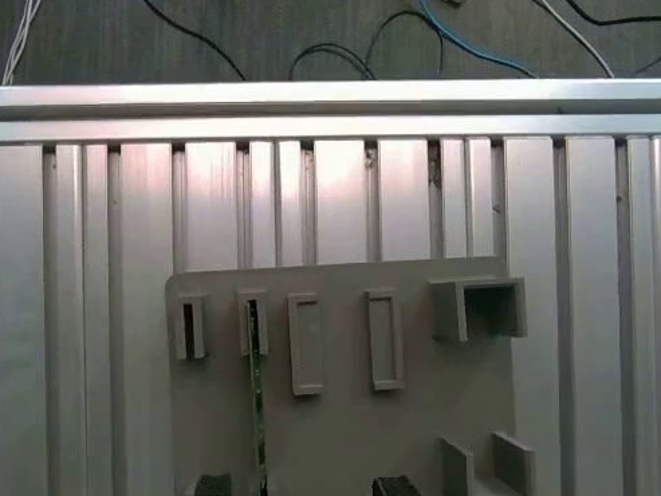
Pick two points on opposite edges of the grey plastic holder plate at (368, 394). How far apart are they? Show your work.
True size: about 20.5 cm
Opposite edges: (175, 443), (513, 427)
Apparent size = sqrt((513 - 175)^2 + (443 - 427)^2) = 338 px
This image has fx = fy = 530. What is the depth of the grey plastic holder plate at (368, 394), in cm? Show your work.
Depth = focal length * true size / apparent size = 530 * 20.5 / 338 = 32.1 cm
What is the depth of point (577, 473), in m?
0.327
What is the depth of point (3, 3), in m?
1.162
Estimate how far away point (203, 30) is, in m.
1.160
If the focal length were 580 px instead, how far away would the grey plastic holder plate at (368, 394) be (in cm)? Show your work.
Depth = focal length * true size / apparent size = 580 * 20.5 / 338 = 35.2 cm
